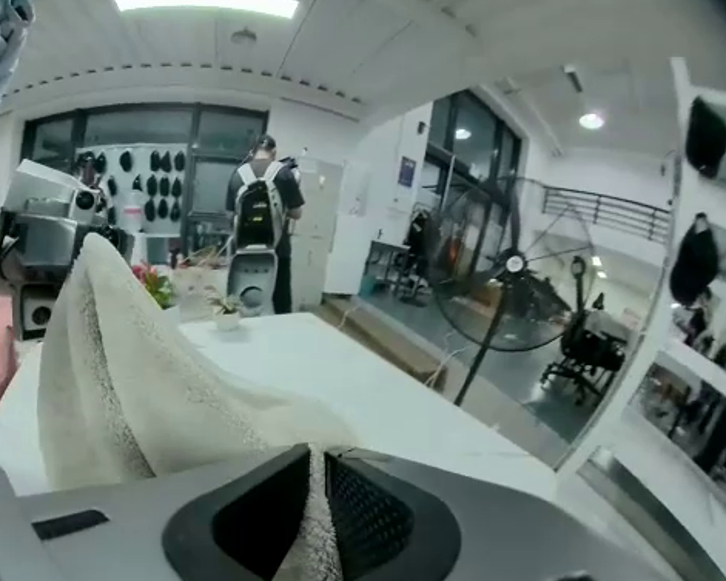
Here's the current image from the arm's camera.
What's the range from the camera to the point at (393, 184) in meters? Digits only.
3.55
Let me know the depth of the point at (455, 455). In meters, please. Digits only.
0.27
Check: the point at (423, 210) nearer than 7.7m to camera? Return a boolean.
true
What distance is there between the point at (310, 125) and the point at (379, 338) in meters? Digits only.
2.79
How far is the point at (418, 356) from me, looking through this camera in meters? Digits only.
1.89
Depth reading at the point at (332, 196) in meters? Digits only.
2.77
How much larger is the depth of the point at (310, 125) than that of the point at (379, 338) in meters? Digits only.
0.67
